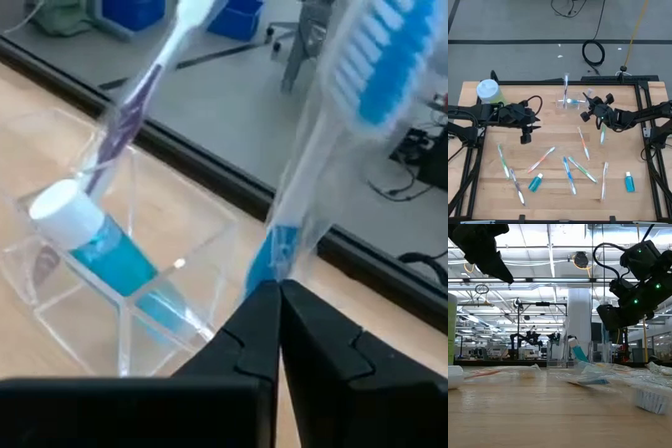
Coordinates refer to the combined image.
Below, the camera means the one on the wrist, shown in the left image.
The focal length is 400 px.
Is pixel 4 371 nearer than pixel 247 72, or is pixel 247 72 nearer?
pixel 4 371

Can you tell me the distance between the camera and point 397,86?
8.5cm

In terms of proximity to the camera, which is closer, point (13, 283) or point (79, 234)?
point (79, 234)

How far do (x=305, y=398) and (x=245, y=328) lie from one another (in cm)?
1.9

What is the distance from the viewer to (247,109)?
2.28m

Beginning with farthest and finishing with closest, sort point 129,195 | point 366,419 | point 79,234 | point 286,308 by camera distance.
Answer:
point 129,195 → point 79,234 → point 286,308 → point 366,419

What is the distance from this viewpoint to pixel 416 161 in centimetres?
219.6

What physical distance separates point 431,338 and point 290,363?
0.688ft

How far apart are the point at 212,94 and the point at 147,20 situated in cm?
92.3

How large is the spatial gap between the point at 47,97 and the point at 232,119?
1.83m

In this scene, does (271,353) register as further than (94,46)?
No

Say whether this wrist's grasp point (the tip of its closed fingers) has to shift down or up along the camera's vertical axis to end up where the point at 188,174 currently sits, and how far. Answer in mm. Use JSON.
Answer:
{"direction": "up", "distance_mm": 59}

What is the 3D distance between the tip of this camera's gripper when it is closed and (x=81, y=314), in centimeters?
14.9

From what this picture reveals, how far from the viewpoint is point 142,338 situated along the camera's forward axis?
0.714 feet

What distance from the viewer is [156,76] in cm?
19.3

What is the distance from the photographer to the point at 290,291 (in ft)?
0.31

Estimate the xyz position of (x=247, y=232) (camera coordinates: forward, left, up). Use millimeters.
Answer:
(296, -18, -6)

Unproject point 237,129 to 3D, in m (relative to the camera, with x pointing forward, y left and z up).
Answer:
(2.095, -0.069, 0.487)

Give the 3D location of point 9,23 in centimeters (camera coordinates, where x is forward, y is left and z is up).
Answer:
(236.7, 124.2, 116.4)

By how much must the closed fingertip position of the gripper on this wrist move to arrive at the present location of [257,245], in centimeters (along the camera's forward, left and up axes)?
(17.8, -0.9, 0.4)

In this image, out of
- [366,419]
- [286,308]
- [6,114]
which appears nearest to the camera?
[366,419]

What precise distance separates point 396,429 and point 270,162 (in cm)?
191.7

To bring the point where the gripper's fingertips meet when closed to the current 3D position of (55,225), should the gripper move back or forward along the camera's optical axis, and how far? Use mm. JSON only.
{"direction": "forward", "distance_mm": 52}

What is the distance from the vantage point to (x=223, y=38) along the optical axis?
3112 millimetres

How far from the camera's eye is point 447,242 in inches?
68.43

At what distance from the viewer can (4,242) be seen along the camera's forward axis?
24.9 centimetres

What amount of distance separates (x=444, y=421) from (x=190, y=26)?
0.19m
